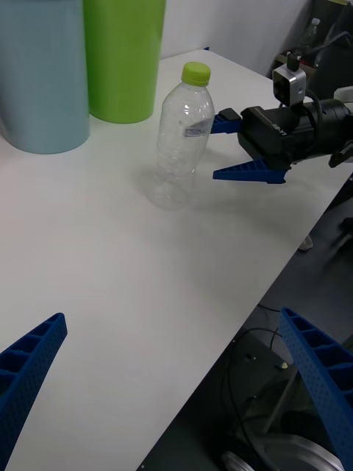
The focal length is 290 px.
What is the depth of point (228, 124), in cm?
43.9
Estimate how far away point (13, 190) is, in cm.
43.4
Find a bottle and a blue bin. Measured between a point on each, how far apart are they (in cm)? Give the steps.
Bottle: at (180, 140), depth: about 35.6 cm
Blue bin: at (40, 74), depth: about 39.7 cm
Gap in the image plane: about 22.1 cm
Depth gap = 39.7 - 35.6 = 4.1 cm
Total distance = sqrt(gap in the image plane^2 + depth gap^2) = sqrt(22.1^2 + 4.1^2) = 22.5 cm
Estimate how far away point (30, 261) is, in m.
0.365
